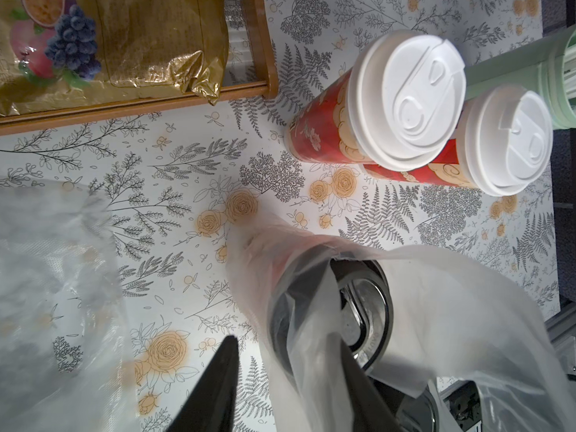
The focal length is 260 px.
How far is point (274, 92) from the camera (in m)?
0.291
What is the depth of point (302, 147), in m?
0.282
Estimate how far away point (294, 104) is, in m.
0.334
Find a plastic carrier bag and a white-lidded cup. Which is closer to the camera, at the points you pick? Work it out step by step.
Plastic carrier bag: at (16, 355), depth ≈ 24.8 cm
White-lidded cup: at (382, 118), depth ≈ 16.4 cm
Depths: 16.4 < 24.8
Answer: white-lidded cup
